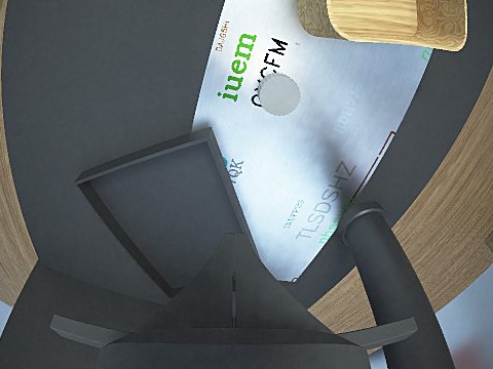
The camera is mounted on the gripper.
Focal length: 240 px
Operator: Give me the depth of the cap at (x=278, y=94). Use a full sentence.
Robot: From where the picture was taken, the cap at (x=278, y=94) is about 23.6 centimeters away.
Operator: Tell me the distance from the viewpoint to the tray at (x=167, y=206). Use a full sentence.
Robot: The tray at (x=167, y=206) appears at a camera distance of 33.6 centimeters.
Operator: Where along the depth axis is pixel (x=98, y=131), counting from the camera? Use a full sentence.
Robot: In this image, the depth of pixel (x=98, y=131) is roughly 26.6 centimeters.
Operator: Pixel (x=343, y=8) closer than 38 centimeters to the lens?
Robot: Yes
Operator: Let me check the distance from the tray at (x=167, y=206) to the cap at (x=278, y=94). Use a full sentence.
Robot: The segment joining the tray at (x=167, y=206) and the cap at (x=278, y=94) has a length of 21.5 centimeters.
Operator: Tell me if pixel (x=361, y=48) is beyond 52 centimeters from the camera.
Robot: No
